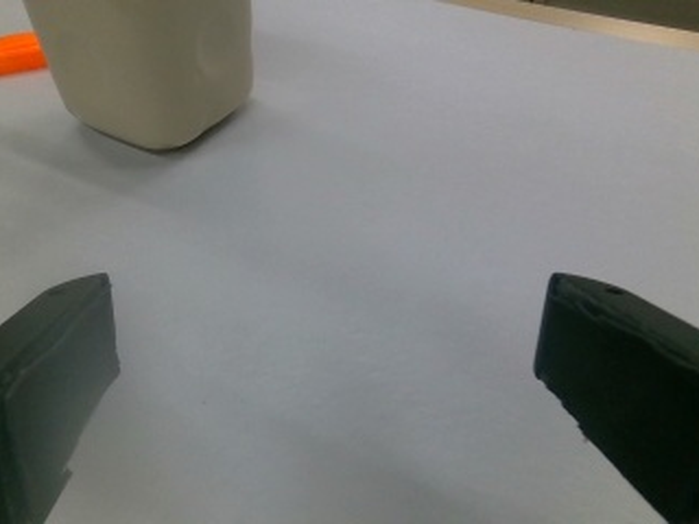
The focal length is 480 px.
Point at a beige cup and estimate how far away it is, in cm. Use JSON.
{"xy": [147, 57], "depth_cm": 19.3}
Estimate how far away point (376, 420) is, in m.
0.141
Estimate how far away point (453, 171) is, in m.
0.223
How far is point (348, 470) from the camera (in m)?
0.131
